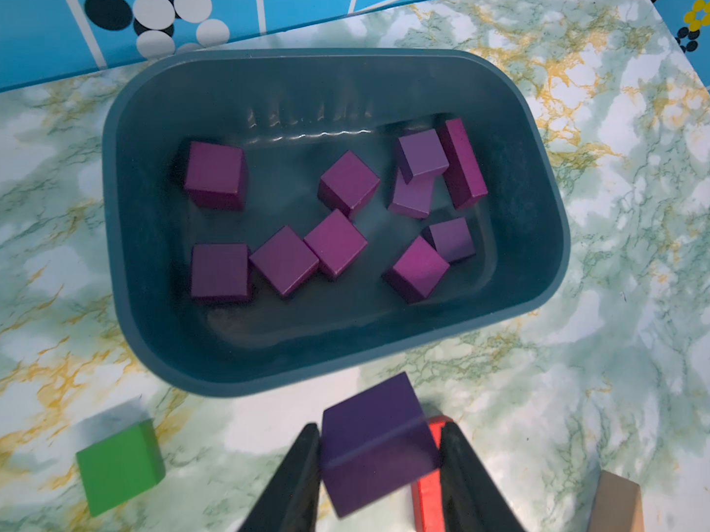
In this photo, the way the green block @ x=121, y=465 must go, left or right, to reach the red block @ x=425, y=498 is right.
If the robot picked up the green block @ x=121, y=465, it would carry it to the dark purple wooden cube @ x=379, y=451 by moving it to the right in the frame.
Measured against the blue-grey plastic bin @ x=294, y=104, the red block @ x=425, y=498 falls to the right in the image.
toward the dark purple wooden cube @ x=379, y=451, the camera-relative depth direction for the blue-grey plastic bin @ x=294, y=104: closer
